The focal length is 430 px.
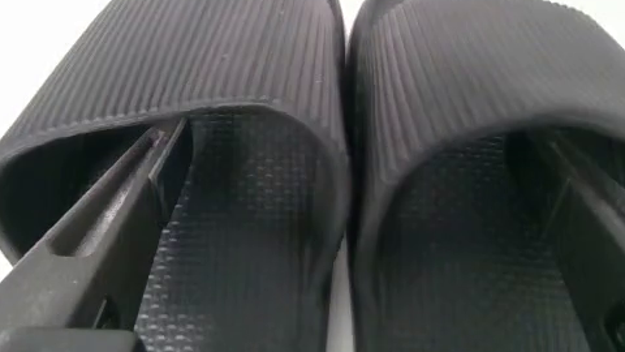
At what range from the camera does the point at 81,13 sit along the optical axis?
0.218m

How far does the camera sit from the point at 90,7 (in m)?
0.216

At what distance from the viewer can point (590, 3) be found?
19.9cm

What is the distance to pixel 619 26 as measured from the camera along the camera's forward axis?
205 millimetres

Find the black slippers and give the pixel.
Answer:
(246, 48)

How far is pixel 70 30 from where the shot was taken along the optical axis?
22.0 centimetres
